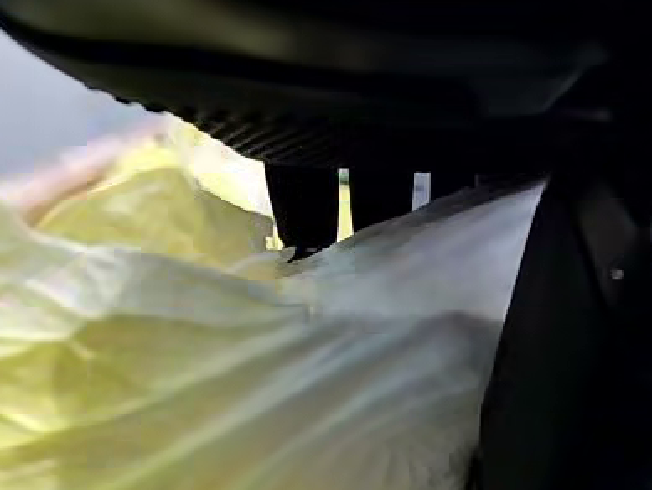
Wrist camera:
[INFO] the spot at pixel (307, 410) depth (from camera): 120 mm
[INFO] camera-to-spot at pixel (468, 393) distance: 105 mm
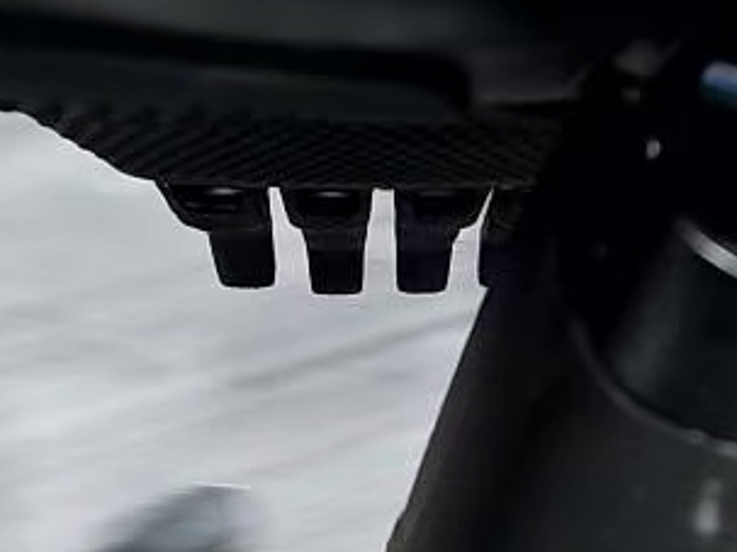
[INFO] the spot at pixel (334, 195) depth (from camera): 116 mm
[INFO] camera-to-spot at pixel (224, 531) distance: 590 mm
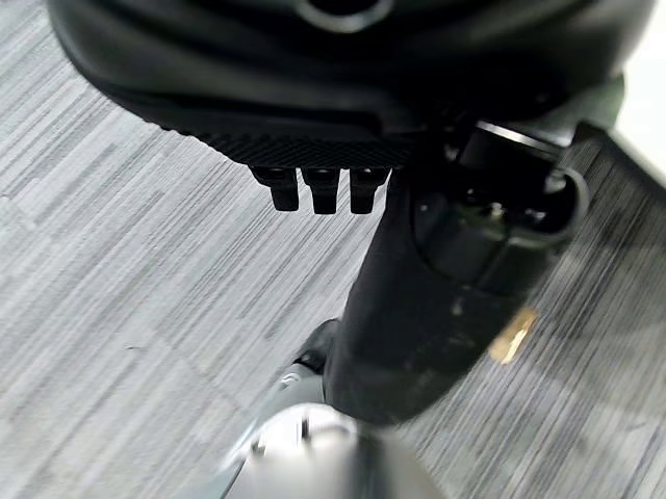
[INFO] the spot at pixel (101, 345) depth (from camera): 633 mm
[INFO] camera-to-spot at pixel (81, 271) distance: 664 mm
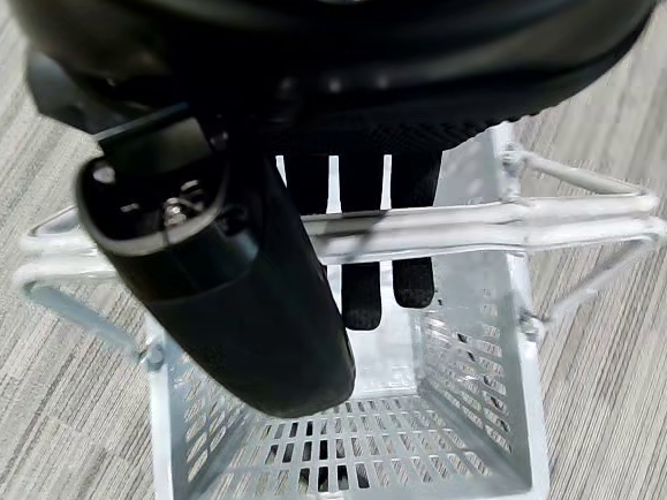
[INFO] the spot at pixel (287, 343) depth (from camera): 74 mm
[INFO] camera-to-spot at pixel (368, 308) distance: 127 mm
